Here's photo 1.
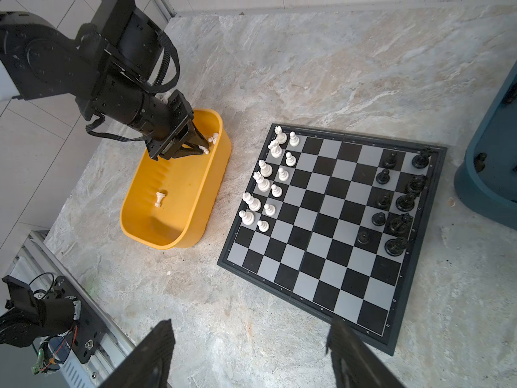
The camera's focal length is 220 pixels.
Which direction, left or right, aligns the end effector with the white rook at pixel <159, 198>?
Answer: left
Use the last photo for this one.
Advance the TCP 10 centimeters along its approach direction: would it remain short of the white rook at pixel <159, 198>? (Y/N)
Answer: Y
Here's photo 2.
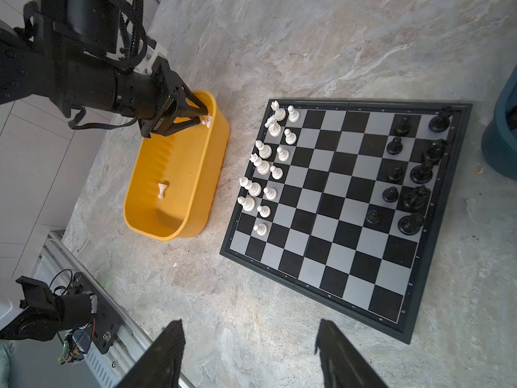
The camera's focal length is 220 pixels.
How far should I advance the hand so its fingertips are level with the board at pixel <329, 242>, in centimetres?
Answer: 16.4
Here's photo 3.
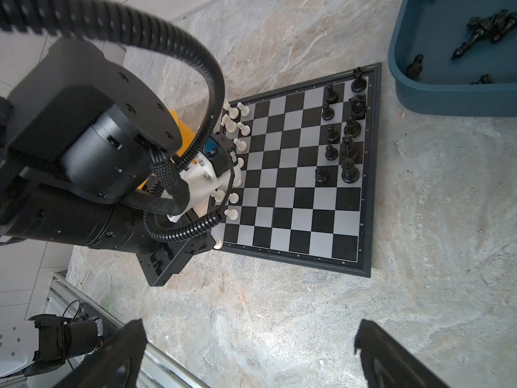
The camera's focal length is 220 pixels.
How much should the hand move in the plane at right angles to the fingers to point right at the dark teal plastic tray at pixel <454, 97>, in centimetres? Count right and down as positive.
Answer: 19.7, -8.3
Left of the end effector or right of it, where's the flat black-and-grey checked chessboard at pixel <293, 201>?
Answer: right
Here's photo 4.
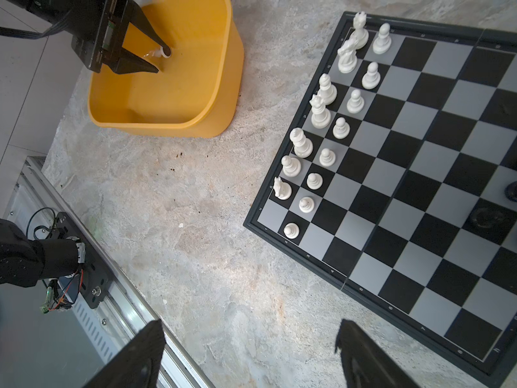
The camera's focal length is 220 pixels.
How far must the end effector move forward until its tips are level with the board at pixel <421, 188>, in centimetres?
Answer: 12.1
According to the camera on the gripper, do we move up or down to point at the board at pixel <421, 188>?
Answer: up
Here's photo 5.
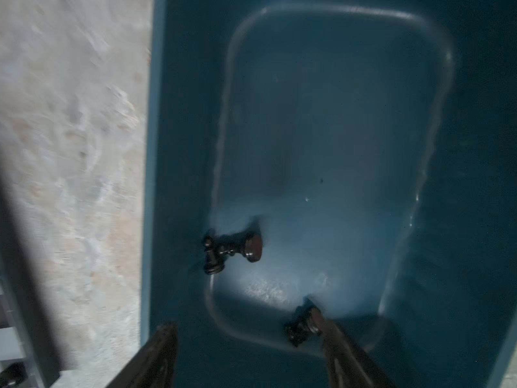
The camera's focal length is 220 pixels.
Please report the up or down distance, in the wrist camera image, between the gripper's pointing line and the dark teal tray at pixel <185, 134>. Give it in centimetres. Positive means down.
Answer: -6.9
